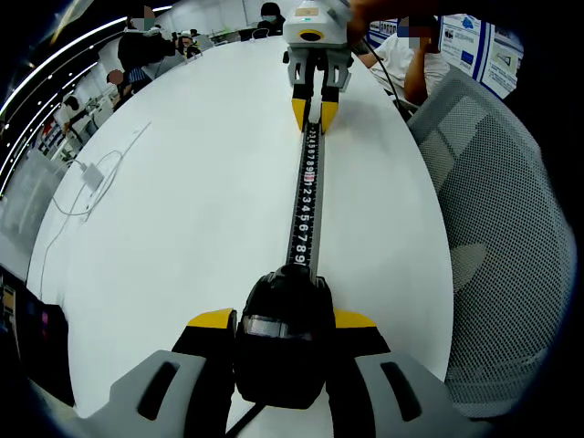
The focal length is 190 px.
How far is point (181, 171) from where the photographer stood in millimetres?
251

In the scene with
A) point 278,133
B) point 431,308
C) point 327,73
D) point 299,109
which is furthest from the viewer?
point 278,133

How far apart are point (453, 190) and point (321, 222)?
0.190m

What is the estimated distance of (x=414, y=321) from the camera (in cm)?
14.0

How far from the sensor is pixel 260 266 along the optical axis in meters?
0.177

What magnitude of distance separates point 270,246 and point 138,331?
0.186 m

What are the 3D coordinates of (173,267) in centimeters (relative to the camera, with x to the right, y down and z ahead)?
(-12.3, 4.9, 17.9)

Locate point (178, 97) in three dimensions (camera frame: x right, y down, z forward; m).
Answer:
(-0.343, -0.392, 0.438)

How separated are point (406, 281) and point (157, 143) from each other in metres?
0.467

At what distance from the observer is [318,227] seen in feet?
0.625

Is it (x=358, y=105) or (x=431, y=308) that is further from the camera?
(x=358, y=105)

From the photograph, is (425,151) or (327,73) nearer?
(327,73)

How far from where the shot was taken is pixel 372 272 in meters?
0.168

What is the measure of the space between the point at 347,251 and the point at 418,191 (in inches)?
5.10

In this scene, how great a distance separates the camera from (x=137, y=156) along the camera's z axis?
0.978 ft

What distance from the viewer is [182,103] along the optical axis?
398mm

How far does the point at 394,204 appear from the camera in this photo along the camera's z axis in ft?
0.649

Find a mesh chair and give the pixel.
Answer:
(494, 227)
